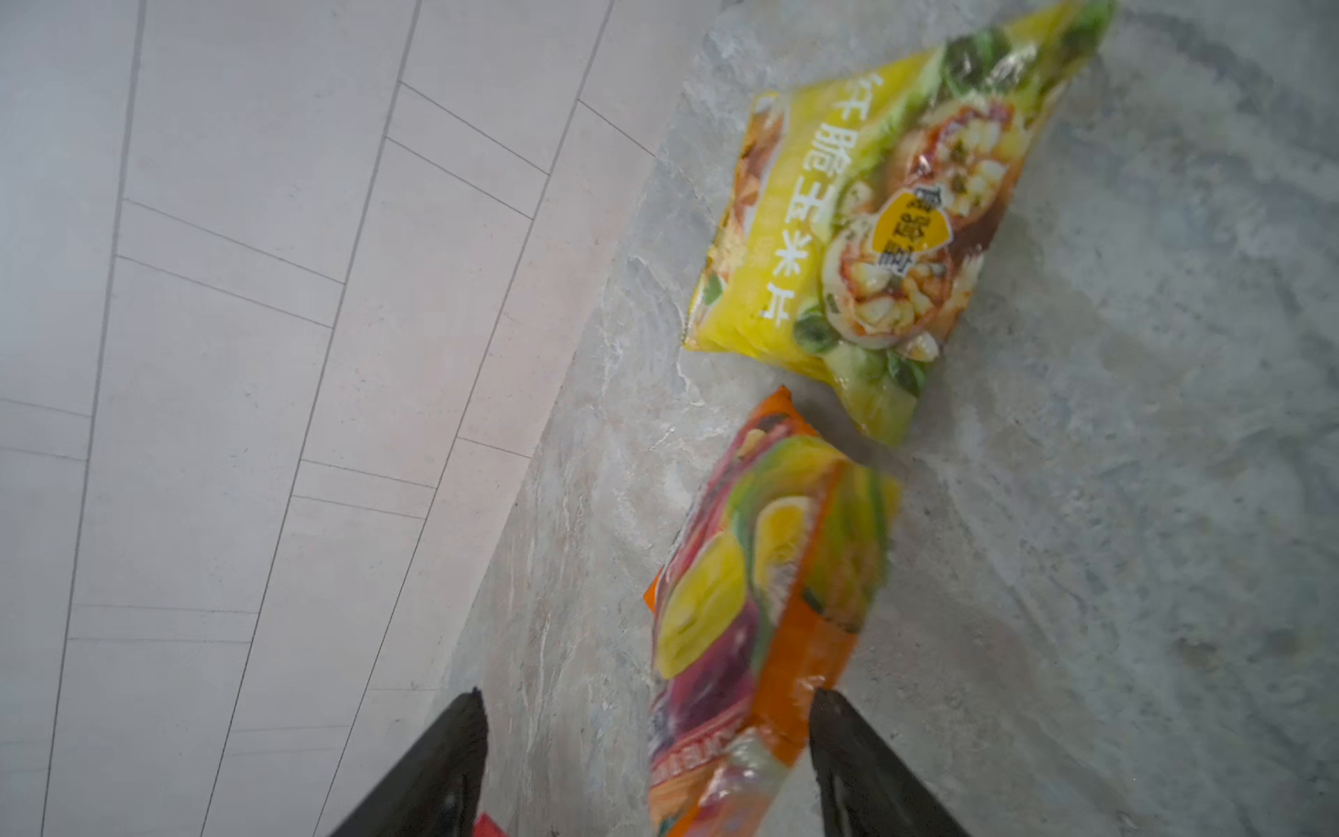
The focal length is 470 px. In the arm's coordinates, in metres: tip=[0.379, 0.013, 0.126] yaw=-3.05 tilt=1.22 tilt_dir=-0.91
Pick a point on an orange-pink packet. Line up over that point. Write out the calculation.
Orange-pink packet: at (761, 616)
Where the gripper would land: (924, 705)
Error right in the picture ≈ -0.005 m
Error up in the picture ≈ 0.022 m
Picture right, in the arm's axes = (cos(yaw), sin(yaw)) = (cos(-3.05), sin(-3.05)) = (-0.996, -0.091)
Picture up, in the arm's axes = (-sin(yaw), cos(yaw)) = (0.091, -0.996)
Move = error right × picture right + error up × picture up = -0.005 × (-0.996, -0.091) + 0.022 × (0.091, -0.996) = (0.007, -0.021) m
Target = tip + move = (0.379, 0.013) + (0.007, -0.021) = (0.386, -0.008) m
Length of the move = √(0.007² + (-0.021)²) = 0.022 m
Lined up before the move (within 0.02 m)? 0.022 ≥ 0.02, so no
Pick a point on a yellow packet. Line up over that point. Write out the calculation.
Yellow packet: at (869, 239)
Where the gripper would land: (924, 705)
Error right in the picture ≈ 0.035 m, ignoring height (the point only appears left of the landing spot because of the viewpoint)
Error up in the picture ≈ 0.140 m
Picture right, in the arm's axes = (cos(yaw), sin(yaw)) = (cos(-3.05), sin(-3.05)) = (-0.996, -0.091)
Picture up, in the arm's axes = (-sin(yaw), cos(yaw)) = (0.091, -0.996)
Move = error right × picture right + error up × picture up = 0.035 × (-0.996, -0.091) + 0.140 × (0.091, -0.996) = (-0.022, -0.143) m
Target = tip + move = (0.379, 0.013) + (-0.022, -0.143) = (0.357, -0.130) m
Length of the move = √((-0.022)² + (-0.143)²) = 0.145 m
Lined up before the move (within 0.02 m)? 0.145 ≥ 0.02, so no
